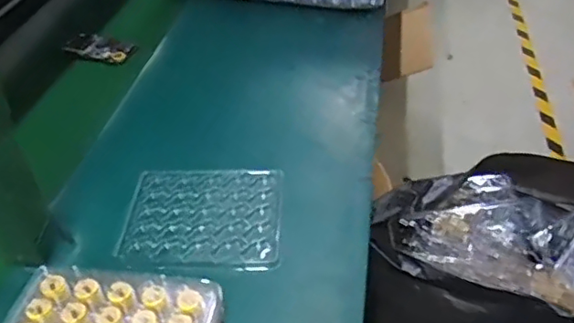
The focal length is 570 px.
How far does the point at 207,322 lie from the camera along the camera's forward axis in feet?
1.568

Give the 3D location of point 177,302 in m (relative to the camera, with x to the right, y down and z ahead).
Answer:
(-0.094, 0.121, 0.489)

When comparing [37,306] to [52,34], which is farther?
[52,34]

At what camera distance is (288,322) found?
528 millimetres

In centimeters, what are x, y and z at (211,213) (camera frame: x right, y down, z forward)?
(-8.3, 5.8, 62.7)

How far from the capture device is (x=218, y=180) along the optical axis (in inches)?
26.33

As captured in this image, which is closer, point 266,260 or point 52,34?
point 266,260

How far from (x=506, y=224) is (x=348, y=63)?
1.087 ft

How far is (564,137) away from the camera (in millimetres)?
2015

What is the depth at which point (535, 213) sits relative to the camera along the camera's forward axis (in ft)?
2.542

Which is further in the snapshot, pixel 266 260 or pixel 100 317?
pixel 266 260

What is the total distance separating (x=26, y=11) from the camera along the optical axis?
50.17 inches

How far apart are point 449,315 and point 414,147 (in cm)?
135.5

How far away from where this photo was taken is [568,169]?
754mm

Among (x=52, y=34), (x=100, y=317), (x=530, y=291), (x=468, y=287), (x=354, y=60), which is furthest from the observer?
(x=52, y=34)

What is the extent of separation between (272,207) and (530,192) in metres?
0.393

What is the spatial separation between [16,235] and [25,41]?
2.978 feet

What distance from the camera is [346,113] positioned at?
0.795 metres

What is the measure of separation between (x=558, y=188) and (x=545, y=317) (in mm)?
294

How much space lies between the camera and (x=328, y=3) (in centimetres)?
100.8

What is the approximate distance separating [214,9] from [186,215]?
0.508 metres

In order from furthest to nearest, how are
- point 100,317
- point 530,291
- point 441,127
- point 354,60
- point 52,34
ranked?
1. point 441,127
2. point 52,34
3. point 354,60
4. point 530,291
5. point 100,317

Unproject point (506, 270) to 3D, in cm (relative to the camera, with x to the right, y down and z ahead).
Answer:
(25.9, 12.9, 67.3)
